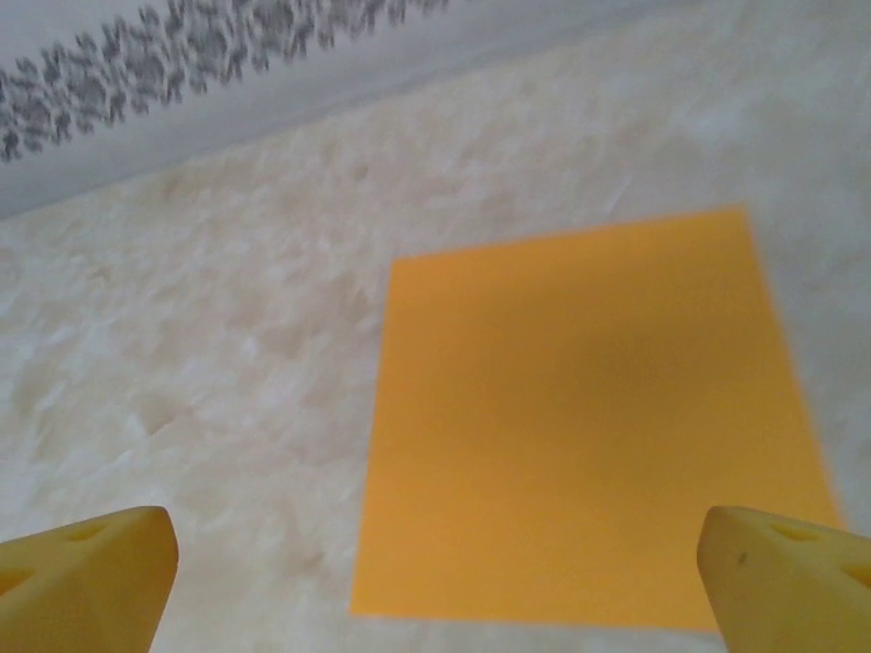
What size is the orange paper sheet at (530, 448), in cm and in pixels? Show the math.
Physical size: about 19.3 cm
Edges: (369, 474), (802, 405)
Size in the image = sqrt((802 - 369)^2 + (474 - 405)^2) = 438 px
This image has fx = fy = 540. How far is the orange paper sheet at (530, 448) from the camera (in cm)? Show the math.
Distance = focal length * physical size / size in the image = 540 * 19.3 / 438 = 23.8 cm
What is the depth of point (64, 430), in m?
0.345
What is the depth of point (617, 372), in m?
0.251
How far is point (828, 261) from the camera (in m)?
0.246
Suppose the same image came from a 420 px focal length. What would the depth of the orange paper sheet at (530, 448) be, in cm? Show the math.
Distance = focal length * physical size / size in the image = 420 * 19.3 / 438 = 18.5 cm
